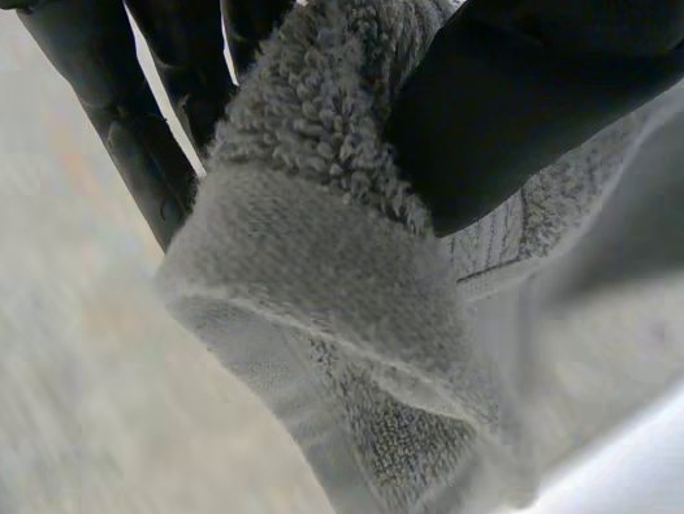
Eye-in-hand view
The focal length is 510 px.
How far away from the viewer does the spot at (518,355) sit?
Estimated at 64 cm.
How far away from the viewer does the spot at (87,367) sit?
Estimated at 54 cm.
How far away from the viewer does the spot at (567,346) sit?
Estimated at 65 cm.
